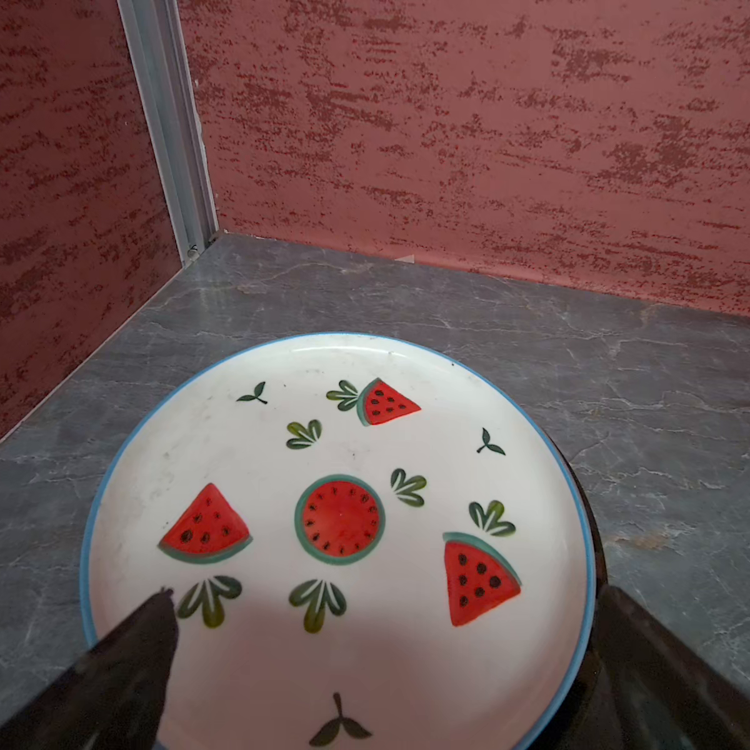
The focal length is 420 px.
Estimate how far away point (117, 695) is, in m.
0.074
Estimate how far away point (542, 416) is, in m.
0.289
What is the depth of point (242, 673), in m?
0.142
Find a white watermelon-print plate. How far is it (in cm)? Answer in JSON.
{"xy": [346, 504], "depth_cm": 19.4}
